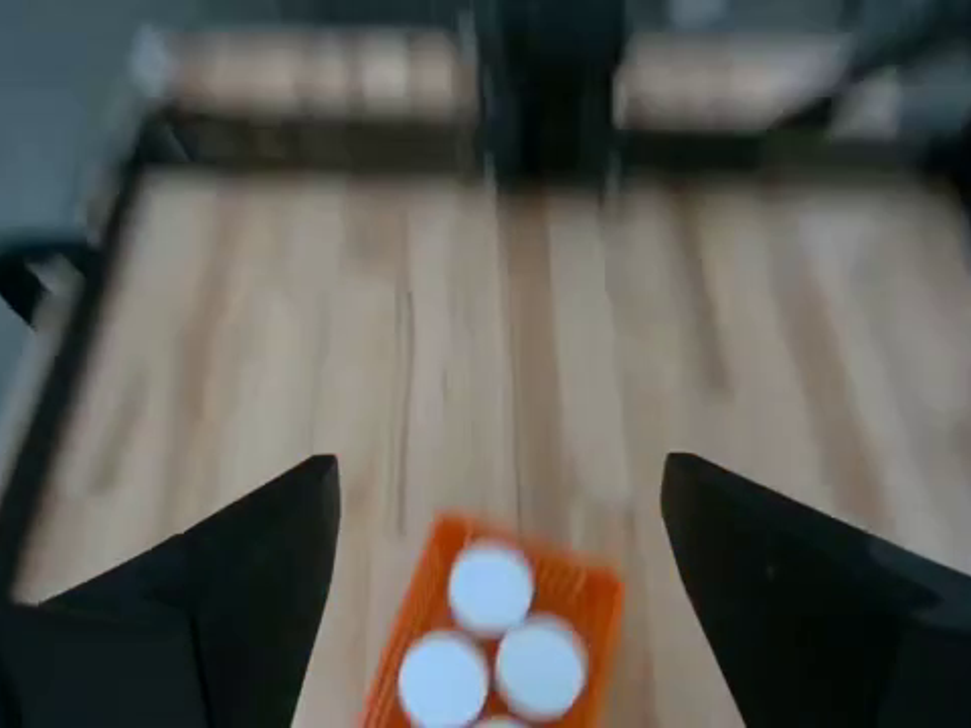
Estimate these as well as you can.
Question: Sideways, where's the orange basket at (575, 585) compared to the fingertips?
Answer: 6.0 centimetres right or so.

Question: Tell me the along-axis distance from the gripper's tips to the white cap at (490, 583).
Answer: 18.5 centimetres forward.

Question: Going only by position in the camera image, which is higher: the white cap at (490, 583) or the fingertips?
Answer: In the camera image, the fingertips appear higher than the white cap at (490, 583).

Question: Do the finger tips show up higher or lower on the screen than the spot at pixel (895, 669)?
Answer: The finger tips are higher in the image.

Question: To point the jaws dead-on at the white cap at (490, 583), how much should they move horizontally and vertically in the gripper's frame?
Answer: The gripper should go 1.1 centimetres right and 16.5 centimetres down.

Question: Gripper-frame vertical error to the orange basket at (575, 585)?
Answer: It's 18.2 centimetres down in the gripper's frame.

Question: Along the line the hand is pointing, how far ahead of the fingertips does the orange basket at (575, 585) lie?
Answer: 20.6 centimetres along the approach axis.

